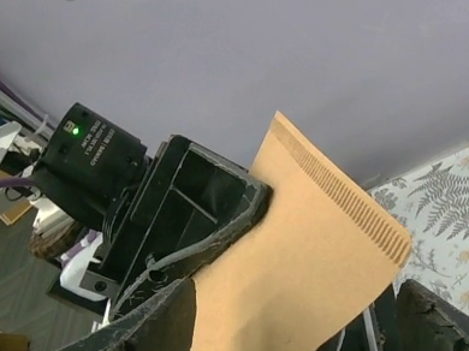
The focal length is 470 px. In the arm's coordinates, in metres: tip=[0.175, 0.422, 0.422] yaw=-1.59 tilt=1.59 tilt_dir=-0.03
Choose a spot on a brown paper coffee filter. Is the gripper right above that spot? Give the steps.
Brown paper coffee filter: at (325, 250)
Spot straight below the gripper: (294, 290)
Gap right in the picture ≈ 0.017 m
Gap up in the picture ≈ 0.002 m
Picture right, in the arm's axes = (cos(yaw), sin(yaw)) = (cos(-1.59), sin(-1.59)) = (-0.019, -1.000)
Picture up, in the arm's axes = (-sin(yaw), cos(yaw)) = (1.000, -0.019)
Move = gap right × picture right + gap up × picture up = 0.017 × (-0.019, -1.000) + 0.002 × (1.000, -0.019) = (0.002, -0.017) m
Goal = tip + move = (0.175, 0.422) + (0.002, -0.017) = (0.177, 0.405) m
Distance to move = √(0.002² + (-0.017)²) = 0.017 m
Lined up (within 0.02 m)? 0.017 < 0.02, so yes
